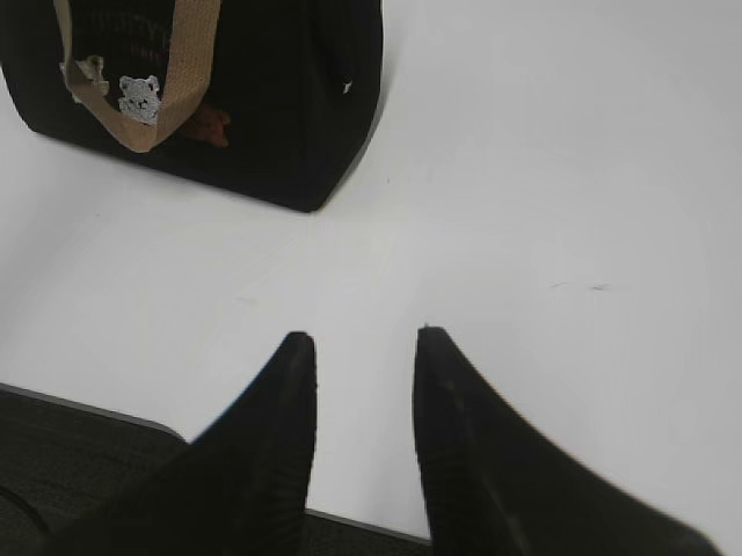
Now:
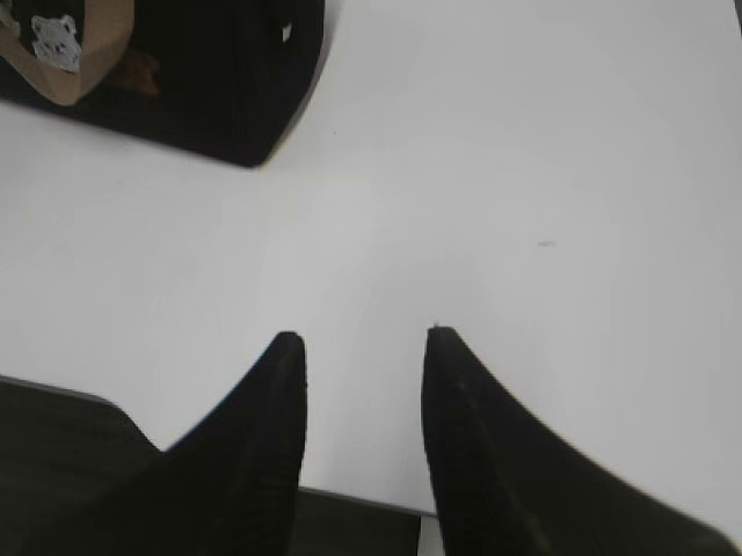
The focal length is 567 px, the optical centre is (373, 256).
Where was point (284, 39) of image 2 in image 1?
[344, 93]
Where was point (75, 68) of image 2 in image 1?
[154, 122]
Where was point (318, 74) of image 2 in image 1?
[373, 126]
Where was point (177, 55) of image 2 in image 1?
[247, 109]
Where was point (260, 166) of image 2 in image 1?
[316, 211]
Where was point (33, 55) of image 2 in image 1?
[117, 109]
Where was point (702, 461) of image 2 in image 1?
out of view
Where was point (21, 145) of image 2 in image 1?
[99, 190]
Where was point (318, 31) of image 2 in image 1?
[375, 87]
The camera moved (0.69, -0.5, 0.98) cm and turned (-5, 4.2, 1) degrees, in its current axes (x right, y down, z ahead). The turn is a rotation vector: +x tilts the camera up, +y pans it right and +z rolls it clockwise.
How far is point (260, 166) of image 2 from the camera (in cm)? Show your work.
In image 1: (316, 211)
Lens distortion: small
Without the rotation = (316, 211) rotated by (5, -4.2, -1) degrees = (272, 161)
Parallax in x = 272 - 260 = 12 px
Pixels from centre = 272 - 373 = -101 px
Depth = (focal length * move right - pixels from centre * move ahead) / parallax = (567 * 0.69 - (-101) * 0.98) / 12 = (391.23 - (-98.98)) / 12 = 490.21 / 12 = 40.9 cm
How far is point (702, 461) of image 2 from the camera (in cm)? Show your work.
In image 1: out of view, so can't triangulate
Depth by eye: about 32.7 cm
